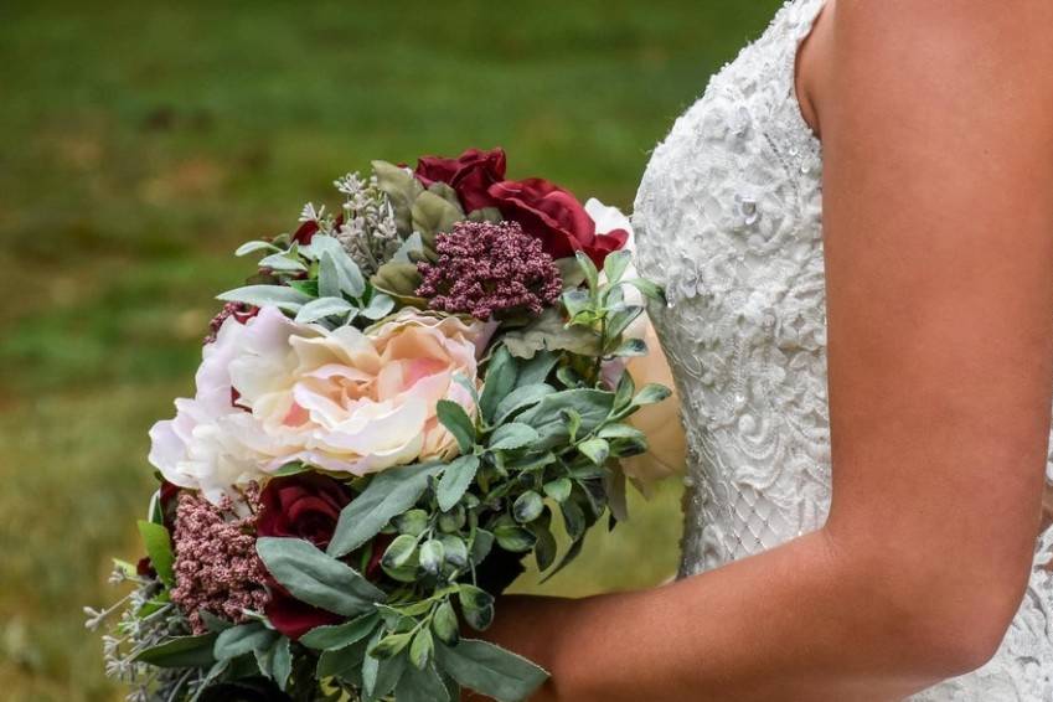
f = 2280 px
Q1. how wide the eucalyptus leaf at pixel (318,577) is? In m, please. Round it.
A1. 0.02 m

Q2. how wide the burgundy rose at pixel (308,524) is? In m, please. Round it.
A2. 0.07 m

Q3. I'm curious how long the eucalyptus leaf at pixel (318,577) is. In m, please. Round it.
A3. 0.05 m

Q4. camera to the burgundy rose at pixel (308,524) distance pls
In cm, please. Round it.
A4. 94 cm

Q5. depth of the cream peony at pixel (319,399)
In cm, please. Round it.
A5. 95 cm

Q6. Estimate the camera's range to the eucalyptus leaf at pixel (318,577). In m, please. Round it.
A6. 0.92 m

